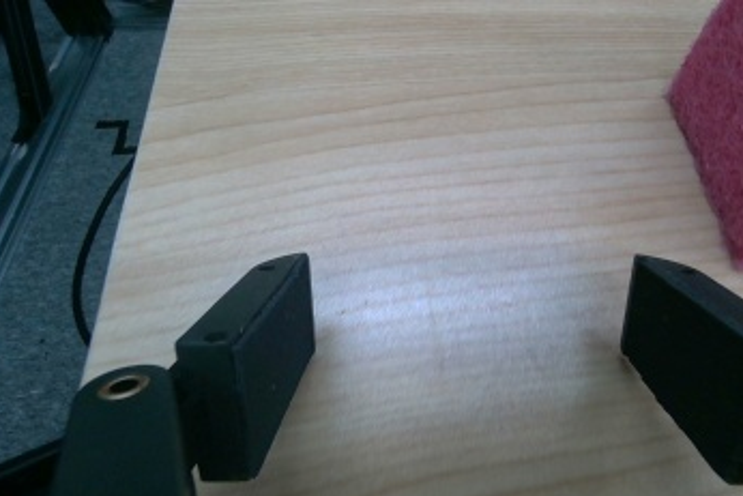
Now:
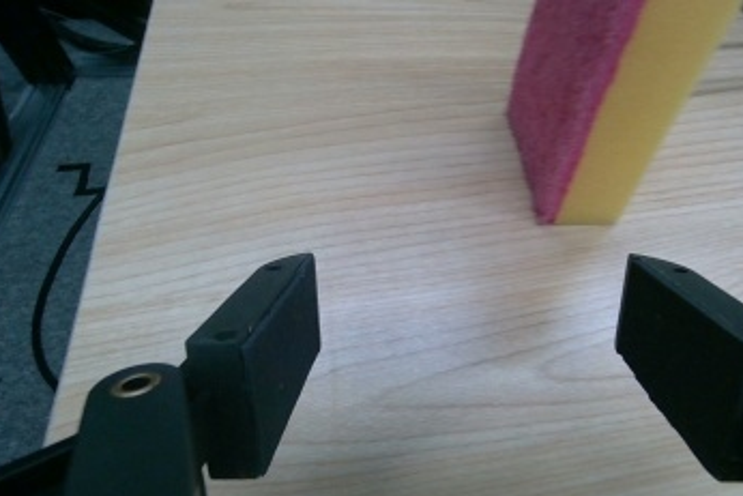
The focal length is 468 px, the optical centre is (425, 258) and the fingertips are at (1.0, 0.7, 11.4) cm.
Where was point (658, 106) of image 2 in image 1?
out of view
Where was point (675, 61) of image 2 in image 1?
out of view
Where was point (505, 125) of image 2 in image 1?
[668, 114]
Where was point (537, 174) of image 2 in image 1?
[727, 194]
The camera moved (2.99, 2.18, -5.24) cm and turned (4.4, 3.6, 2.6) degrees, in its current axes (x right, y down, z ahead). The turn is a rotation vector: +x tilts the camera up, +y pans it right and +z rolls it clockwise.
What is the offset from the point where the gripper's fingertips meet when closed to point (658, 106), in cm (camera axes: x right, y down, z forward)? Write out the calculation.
Same point in image 1: out of view, so can't triangulate
Depth ≈ 13.1 cm
Right of the camera = (x - centre x) * depth / focal length = (658 - 425) * 13.1 / 468 = 6.5 cm
Down from the camera = (y - centre y) * depth / focal length = (106 - 258) * 13.1 / 468 = -4.3 cm
Offset = (right, down, depth) - fingertips = (6.5, -4.3, 13.1) - (1.0, 0.7, 11.4) = (5.5, -5.0, 1.7) cm
Between the fingers? no
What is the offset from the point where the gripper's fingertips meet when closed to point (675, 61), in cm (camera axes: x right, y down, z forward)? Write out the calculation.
Same point in image 1: out of view, so can't triangulate
Depth ≈ 12.0 cm
Right of the camera = (x - centre x) * depth / focal length = (675 - 425) * 12.0 / 468 = 6.4 cm
Down from the camera = (y - centre y) * depth / focal length = (61 - 258) * 12.0 / 468 = -5.1 cm
Offset = (right, down, depth) - fingertips = (6.4, -5.1, 12.0) - (1.0, 0.7, 11.4) = (5.4, -5.8, 0.6) cm
Between the fingers? no
